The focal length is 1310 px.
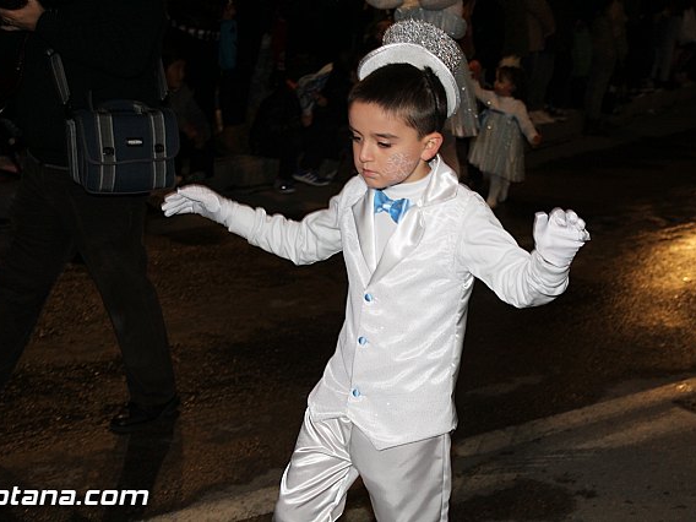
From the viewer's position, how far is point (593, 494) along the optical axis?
4938 millimetres

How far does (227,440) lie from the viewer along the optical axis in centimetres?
537

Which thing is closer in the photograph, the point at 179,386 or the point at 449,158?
the point at 179,386

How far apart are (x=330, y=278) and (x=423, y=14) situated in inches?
70.0

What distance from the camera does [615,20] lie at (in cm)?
1561

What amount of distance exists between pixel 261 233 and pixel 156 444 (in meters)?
1.61

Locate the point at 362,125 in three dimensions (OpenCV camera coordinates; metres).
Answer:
(0.04, -0.37, 3.60)

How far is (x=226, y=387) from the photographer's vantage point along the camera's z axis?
599 centimetres

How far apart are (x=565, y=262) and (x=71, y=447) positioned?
2.68 m

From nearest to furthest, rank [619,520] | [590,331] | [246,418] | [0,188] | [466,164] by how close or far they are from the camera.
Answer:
[619,520] → [246,418] → [590,331] → [0,188] → [466,164]

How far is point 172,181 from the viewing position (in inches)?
202

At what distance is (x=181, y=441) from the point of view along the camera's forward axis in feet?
17.5

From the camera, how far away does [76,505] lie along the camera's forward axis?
15.6 ft

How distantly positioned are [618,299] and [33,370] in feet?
11.3

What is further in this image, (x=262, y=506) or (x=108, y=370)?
(x=108, y=370)

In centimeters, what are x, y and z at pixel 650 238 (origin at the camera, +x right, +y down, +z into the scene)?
(216, -16, 931)

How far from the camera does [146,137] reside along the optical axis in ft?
16.4

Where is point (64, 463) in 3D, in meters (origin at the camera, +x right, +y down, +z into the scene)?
(-1.11, 0.79, 5.10)

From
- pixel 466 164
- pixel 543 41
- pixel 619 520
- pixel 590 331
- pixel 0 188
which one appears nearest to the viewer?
pixel 619 520

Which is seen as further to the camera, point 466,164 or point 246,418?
point 466,164

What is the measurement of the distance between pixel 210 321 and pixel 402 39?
127 inches

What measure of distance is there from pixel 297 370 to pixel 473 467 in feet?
4.50

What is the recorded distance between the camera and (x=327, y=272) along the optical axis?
8.02m
